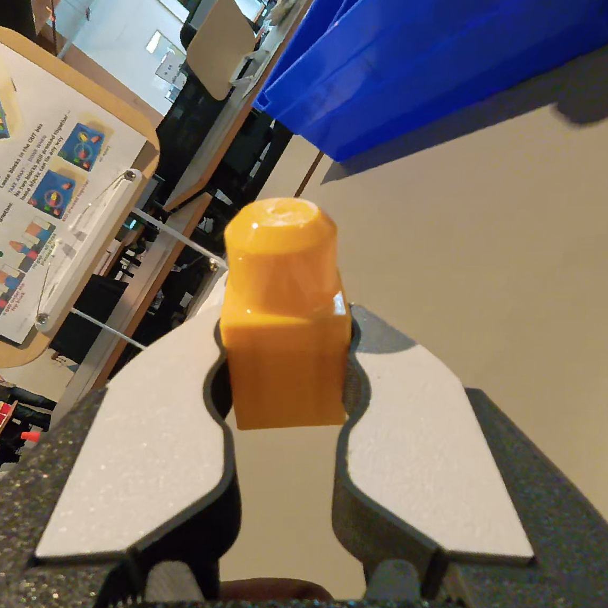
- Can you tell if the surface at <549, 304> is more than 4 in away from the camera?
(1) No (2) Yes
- (2)
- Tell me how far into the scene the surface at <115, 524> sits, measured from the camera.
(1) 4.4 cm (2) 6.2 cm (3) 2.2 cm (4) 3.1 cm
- (2)
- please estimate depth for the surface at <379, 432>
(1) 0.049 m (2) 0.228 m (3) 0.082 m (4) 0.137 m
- (3)
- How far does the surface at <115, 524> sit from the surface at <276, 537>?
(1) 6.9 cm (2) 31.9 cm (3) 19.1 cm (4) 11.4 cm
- (3)
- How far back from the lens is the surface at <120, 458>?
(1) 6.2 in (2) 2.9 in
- (2)
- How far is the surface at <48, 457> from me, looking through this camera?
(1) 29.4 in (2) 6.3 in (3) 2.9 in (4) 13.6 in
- (3)
